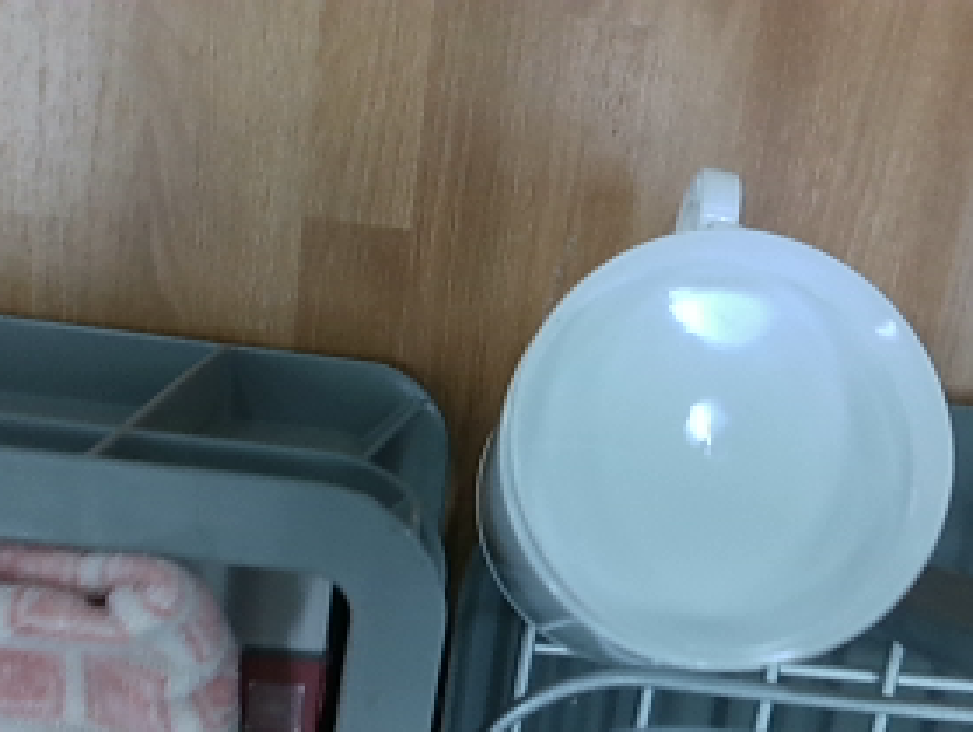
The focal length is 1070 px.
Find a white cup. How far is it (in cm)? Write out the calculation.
Location: (719, 474)
Edge pixels: (544, 323), (888, 610)
Size in pixels = sqrt((888 - 544)^2 + (610 - 323)^2) = 448 px
Physical size: about 6.5 cm
Depth = focal length * physical size / size in pixels = 1070 * 6.5 / 448 = 15.5 cm
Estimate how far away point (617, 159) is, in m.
0.279
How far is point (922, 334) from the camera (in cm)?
29.9
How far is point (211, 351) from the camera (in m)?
0.264
